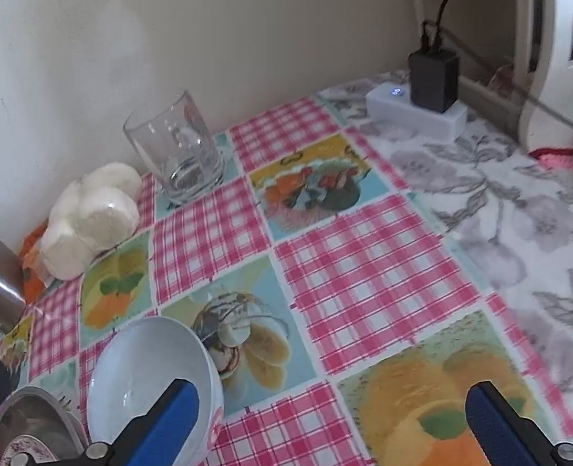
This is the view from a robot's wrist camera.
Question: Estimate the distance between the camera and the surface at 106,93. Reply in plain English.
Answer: Looking through the camera, the surface at 106,93 is about 397 millimetres away.

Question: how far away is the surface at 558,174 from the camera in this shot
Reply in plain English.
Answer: Seen from the camera, the surface at 558,174 lies at a depth of 246 millimetres.

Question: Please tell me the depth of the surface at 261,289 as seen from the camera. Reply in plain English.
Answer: The estimated depth of the surface at 261,289 from the camera is 259 millimetres.

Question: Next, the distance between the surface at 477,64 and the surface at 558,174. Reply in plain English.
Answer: The actual distance between the surface at 477,64 and the surface at 558,174 is close to 347 millimetres.

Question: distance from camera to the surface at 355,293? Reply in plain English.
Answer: The surface at 355,293 sits 232 millimetres from the camera.

